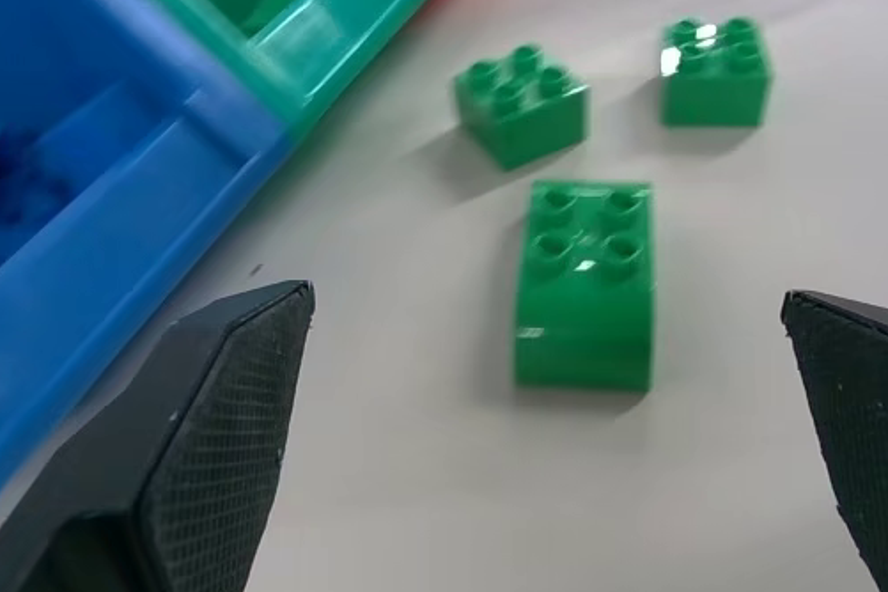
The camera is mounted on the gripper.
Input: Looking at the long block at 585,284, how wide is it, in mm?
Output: Close to 29 millimetres.
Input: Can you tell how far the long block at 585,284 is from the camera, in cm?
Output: It's roughly 15.5 centimetres from the lens.
